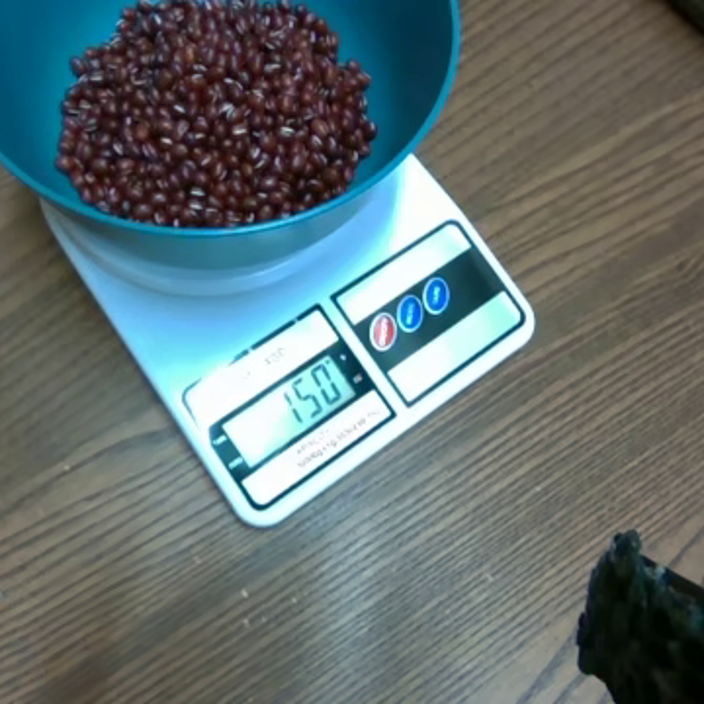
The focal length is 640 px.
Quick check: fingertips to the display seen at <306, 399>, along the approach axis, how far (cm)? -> 14.9 cm
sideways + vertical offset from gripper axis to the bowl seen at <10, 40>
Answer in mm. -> 103 mm left, 74 mm up
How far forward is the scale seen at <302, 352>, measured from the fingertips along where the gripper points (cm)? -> 16.1 cm
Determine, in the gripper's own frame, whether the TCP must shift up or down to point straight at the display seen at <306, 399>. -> Down
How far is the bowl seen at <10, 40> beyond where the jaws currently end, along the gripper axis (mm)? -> 182 mm
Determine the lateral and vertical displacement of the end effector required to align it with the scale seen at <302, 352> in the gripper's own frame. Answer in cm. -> 0.2 cm right, 4.0 cm down
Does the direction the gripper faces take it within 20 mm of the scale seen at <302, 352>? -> No
